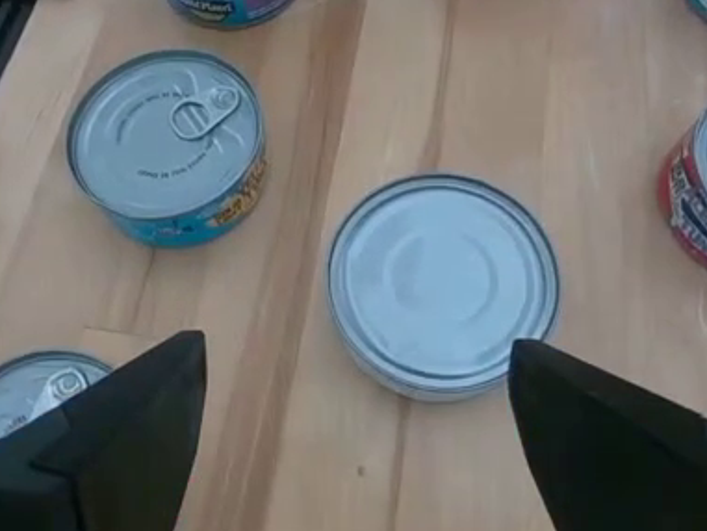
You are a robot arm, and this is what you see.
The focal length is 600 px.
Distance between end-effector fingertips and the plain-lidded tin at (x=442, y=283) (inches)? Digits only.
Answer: 4.8
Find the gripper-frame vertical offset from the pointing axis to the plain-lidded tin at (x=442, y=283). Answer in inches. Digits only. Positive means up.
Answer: -1.3
